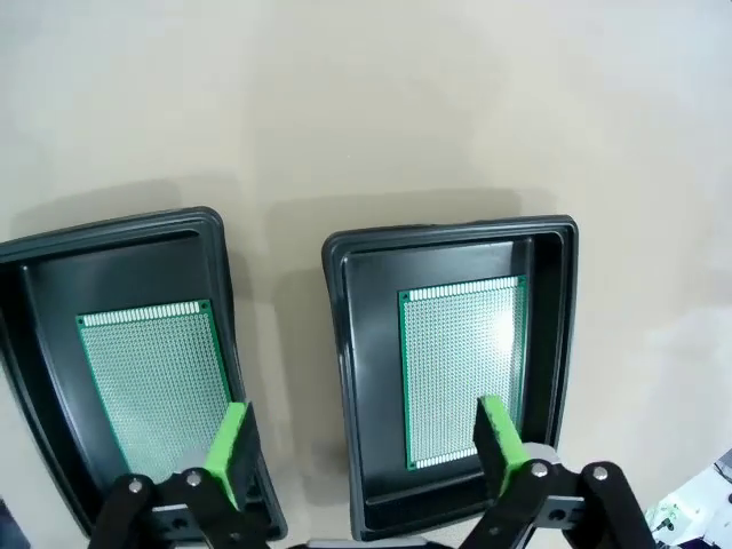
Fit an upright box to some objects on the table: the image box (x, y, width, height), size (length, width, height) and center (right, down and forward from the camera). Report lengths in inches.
black plastic tray: [323, 216, 255, 325]; [7.5, 5.5, 1.2]; [2.0, 2.5, 8.9] in

